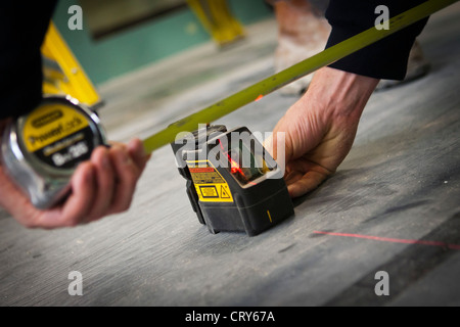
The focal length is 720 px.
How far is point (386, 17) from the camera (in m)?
0.68
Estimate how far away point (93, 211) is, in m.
0.55
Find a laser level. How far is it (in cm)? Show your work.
Location: (232, 180)
Endpoints: (186, 136), (277, 223)
Span in pixels = √((277 − 186)² + (223 − 136)²) = 126 px
Actual span ≈ 11.0 cm
Distance from the camera = focal length × actual span / span in pixels = 720 × 11.0 / 126 = 62.9 cm
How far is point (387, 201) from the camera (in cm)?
62.9
